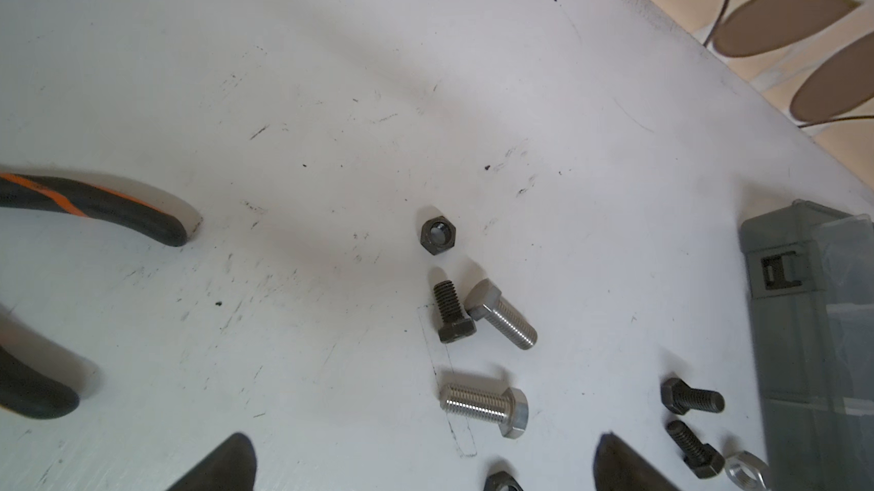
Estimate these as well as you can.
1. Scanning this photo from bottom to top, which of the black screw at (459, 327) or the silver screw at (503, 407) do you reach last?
the black screw
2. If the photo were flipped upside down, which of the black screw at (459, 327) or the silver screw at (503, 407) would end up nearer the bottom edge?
the black screw
